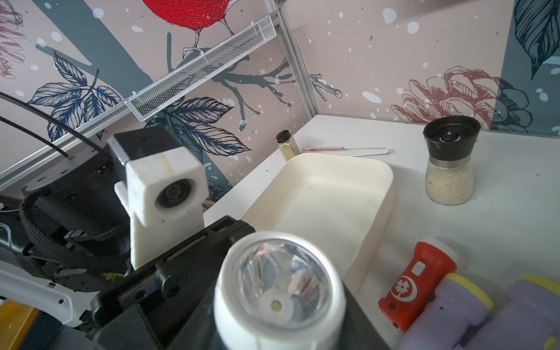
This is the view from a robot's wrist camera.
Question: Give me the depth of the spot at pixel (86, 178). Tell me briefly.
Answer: It's about 15.1 centimetres away.

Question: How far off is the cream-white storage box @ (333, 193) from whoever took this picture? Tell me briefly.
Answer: 45.6 centimetres or so.

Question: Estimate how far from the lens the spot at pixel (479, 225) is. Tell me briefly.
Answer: 29.4 centimetres or so.

